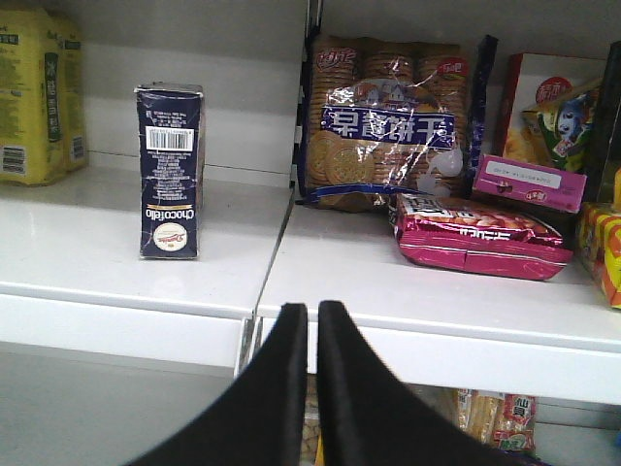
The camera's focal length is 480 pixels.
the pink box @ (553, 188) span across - 0.03 m.
